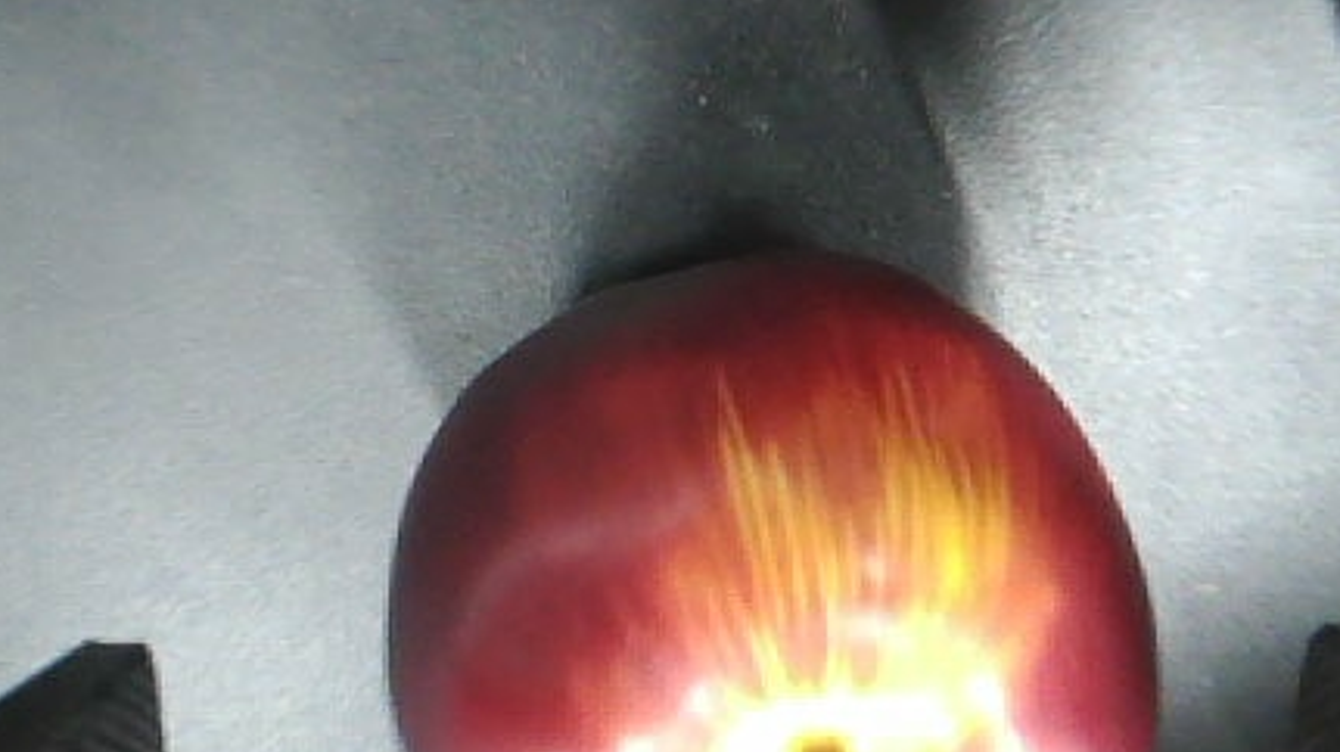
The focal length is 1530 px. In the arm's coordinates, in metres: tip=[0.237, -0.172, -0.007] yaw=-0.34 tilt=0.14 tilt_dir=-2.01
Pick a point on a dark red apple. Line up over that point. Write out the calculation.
Dark red apple: pixel (778, 651)
Spot straight below the gripper: (733, 729)
Gap right in the image: about 0.004 m
Gap up in the image: about 0.006 m
Image right, in the arm's axes = (cos(yaw), sin(yaw)) = (cos(-0.34), sin(-0.34)) = (0.943, -0.333)
Image up, in the arm's axes = (-sin(yaw), cos(yaw)) = (0.333, 0.943)
Move = gap right * image right + gap up * image up = 0.004 * (0.943, -0.333) + 0.006 * (0.333, 0.943) = (0.006, 0.004) m
New position = tip + move = (0.237, -0.172) + (0.006, 0.004) = (0.243, -0.168) m
Distance to move = sqrt(0.006^2 + 0.004^2) = 0.007 m
Lined up before moving (within 0.02 m)? 0.007 < 0.02, so yes
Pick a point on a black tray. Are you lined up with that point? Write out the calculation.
Black tray: pixel (197, 138)
Spot straight below the gripper: (733, 729)
Gap right in the image: about -0.062 m
Gap up in the image: about 0.019 m
Image right, in the arm's axes = (cos(yaw), sin(yaw)) = (cos(-0.34), sin(-0.34)) = (0.943, -0.333)
Image up, in the arm's axes = (-sin(yaw), cos(yaw)) = (0.333, 0.943)
Move = gap right * image right + gap up * image up = -0.062 * (0.943, -0.333) + 0.019 * (0.333, 0.943) = (-0.052, 0.039) m
New position = tip + move = (0.237, -0.172) + (-0.052, 0.039) = (0.185, -0.133) m
Distance to move = sqrt((-0.052)^2 + 0.039^2) = 0.065 m
Lined up (within 0.02 m)? 0.065 >= 0.02, so no
